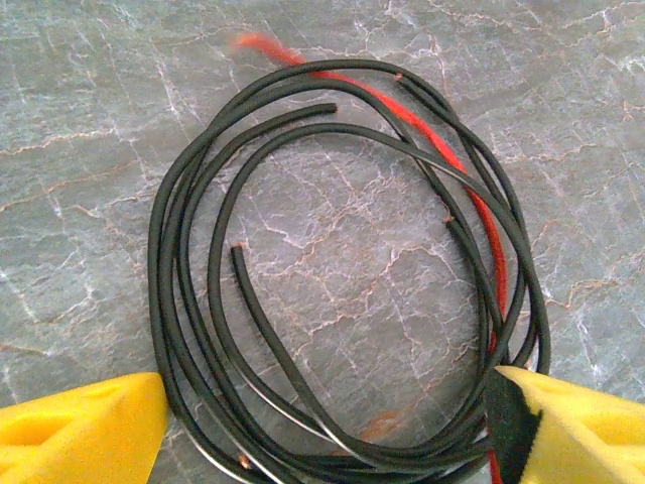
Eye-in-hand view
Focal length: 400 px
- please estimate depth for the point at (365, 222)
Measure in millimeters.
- 128 millimeters, roughly.
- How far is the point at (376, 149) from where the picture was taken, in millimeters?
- 137 millimeters, roughly.
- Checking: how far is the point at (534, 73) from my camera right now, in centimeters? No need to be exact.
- Estimated at 18 centimeters.
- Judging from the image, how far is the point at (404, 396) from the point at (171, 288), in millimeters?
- It comes to 72 millimeters.
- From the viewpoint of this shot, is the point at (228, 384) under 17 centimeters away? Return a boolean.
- true
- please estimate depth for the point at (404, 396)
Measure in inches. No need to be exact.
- It's 5 inches away.
